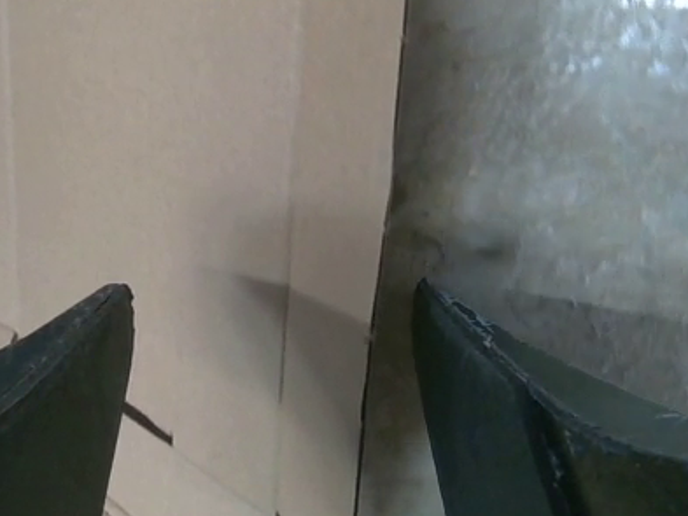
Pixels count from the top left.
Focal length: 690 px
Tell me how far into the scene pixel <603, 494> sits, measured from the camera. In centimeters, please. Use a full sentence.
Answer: The z-distance from the camera to pixel <603, 494> is 6.8 centimeters.
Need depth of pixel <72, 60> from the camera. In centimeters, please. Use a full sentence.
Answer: Relative to the camera, pixel <72, 60> sits at a depth of 19.7 centimeters.
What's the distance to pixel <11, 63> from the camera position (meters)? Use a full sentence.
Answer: From the viewpoint of this photo, pixel <11, 63> is 0.214 meters away.
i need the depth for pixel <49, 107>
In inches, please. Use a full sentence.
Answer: Pixel <49, 107> has a depth from the camera of 8.2 inches.
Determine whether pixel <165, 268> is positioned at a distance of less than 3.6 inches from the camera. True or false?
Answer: False
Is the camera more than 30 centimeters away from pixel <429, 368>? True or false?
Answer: False
